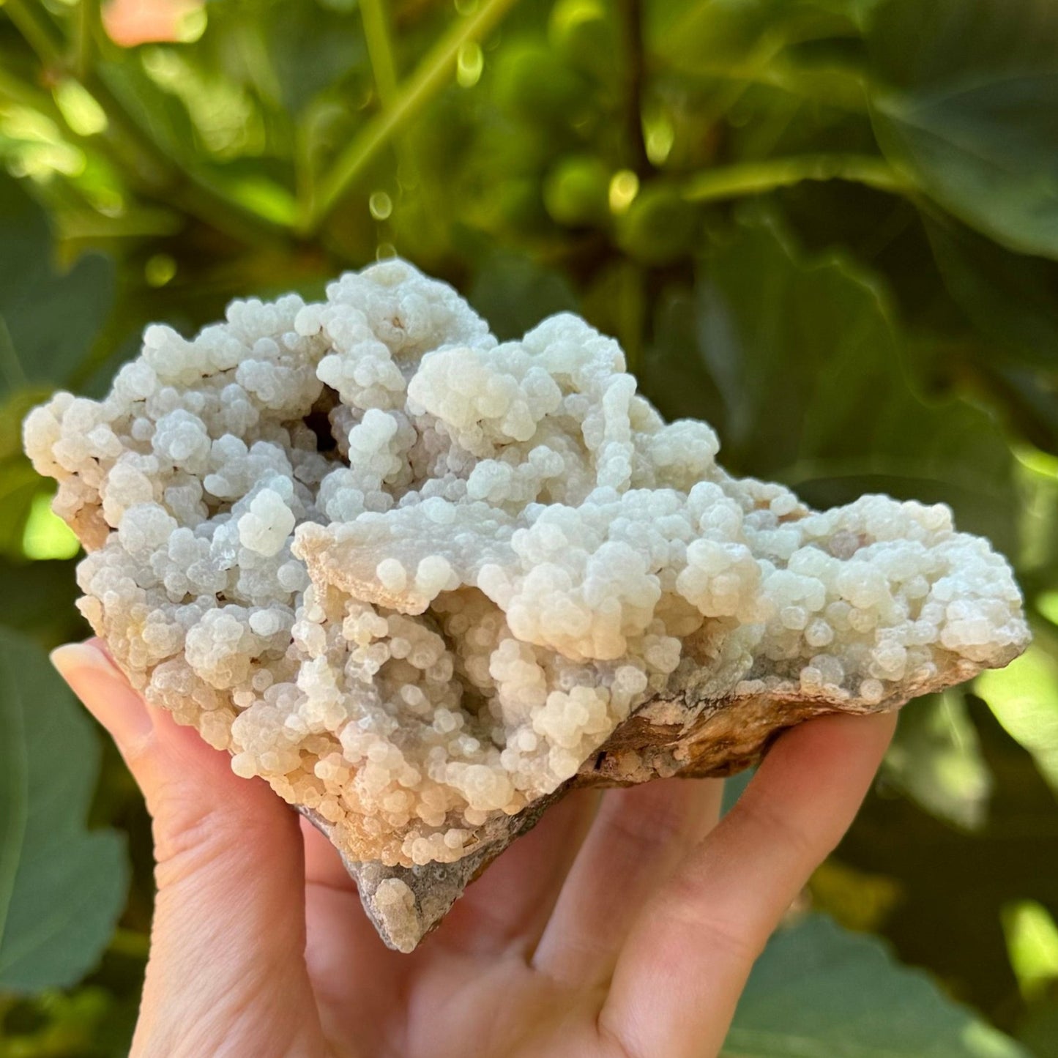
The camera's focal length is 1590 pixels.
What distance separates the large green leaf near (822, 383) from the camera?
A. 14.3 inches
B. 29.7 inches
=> A
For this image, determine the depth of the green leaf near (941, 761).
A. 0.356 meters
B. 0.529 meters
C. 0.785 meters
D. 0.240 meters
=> A
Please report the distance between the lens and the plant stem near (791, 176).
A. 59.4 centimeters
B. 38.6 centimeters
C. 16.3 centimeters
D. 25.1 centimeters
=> B
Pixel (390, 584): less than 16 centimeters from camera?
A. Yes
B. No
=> B
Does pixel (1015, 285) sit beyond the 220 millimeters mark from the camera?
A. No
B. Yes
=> B
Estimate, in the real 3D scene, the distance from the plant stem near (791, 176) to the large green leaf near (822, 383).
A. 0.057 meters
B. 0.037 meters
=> A
